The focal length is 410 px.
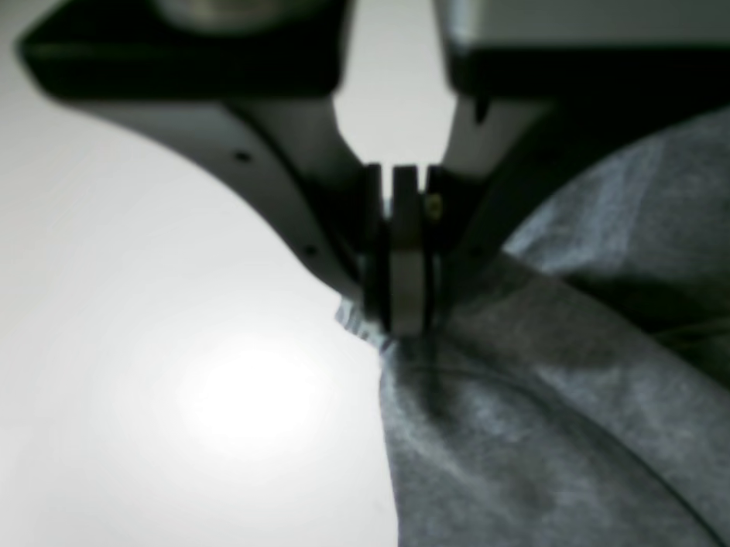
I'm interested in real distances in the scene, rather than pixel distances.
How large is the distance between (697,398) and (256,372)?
0.587ft

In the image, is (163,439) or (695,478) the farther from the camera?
(163,439)

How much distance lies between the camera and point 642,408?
0.130 meters

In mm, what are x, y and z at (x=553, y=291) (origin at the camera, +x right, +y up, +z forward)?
(69, -7, 148)

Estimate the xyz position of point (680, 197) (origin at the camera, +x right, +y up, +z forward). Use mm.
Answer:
(121, 29, 154)

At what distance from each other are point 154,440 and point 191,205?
0.452 feet

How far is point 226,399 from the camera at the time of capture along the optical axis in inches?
8.34

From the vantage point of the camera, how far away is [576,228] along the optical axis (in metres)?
0.168

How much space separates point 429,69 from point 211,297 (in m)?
0.181

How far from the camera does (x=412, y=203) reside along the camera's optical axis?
96 mm

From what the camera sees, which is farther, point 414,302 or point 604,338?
point 604,338

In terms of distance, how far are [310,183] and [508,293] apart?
108 mm

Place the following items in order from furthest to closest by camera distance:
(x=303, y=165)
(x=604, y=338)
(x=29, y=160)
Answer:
(x=29, y=160) > (x=604, y=338) > (x=303, y=165)

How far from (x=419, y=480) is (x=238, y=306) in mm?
132

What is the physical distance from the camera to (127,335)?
0.251 m

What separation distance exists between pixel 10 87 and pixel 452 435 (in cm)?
52.7

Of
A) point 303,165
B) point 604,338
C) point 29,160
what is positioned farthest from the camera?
point 29,160

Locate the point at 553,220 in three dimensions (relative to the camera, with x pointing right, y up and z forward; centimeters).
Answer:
(8.0, 2.3, 17.3)

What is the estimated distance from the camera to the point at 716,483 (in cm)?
11.8

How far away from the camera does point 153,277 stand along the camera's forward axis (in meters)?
0.261

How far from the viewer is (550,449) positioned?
5.30 inches

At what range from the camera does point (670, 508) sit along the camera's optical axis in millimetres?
122

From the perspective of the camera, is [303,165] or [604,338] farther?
[604,338]
